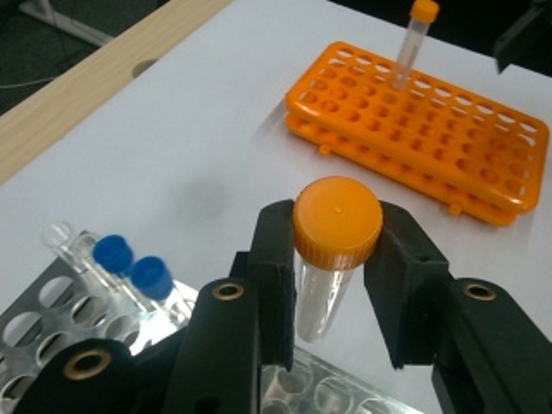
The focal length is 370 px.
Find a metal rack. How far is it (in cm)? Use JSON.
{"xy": [7, 345], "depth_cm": 19.4}
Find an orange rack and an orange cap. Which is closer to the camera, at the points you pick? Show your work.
Orange rack: at (418, 121), depth ≈ 35.5 cm
Orange cap: at (337, 223), depth ≈ 9.2 cm
Compare the depths: 9.2 < 35.5
Closer to the camera: orange cap
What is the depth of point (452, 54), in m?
0.502
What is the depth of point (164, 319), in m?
0.209
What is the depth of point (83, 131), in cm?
37.4
